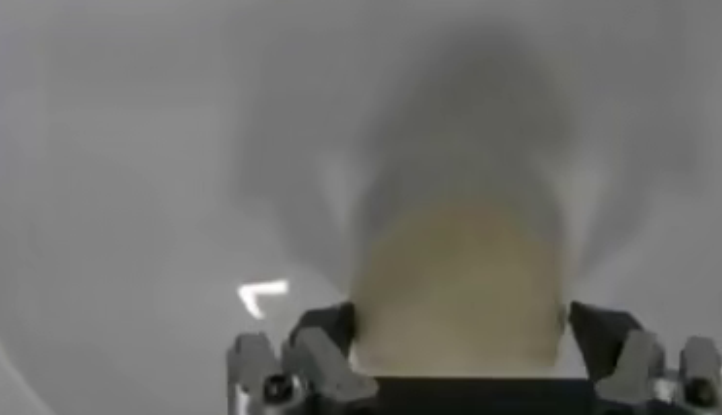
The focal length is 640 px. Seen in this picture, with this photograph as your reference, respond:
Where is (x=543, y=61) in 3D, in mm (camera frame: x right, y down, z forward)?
(69, -55, 231)

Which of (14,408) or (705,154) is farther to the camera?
(14,408)

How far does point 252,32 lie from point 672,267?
0.589 feet

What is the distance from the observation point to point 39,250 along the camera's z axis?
24.4 centimetres

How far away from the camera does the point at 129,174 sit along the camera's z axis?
0.789 feet

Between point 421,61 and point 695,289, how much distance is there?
13.5cm

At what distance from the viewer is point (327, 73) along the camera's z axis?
234 mm

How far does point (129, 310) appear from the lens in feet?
0.809

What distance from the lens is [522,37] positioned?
0.755ft

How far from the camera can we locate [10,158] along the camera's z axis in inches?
9.40

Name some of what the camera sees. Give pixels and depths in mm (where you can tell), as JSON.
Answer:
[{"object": "plate", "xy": [156, 98], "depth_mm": 236}, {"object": "baozi", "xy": [460, 273]}]

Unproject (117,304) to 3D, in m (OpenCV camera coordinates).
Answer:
(-0.087, 0.035, 0.246)

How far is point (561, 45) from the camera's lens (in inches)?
9.03

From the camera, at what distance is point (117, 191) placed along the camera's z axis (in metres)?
0.242

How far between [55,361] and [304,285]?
0.093 meters

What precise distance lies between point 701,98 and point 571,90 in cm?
4.8
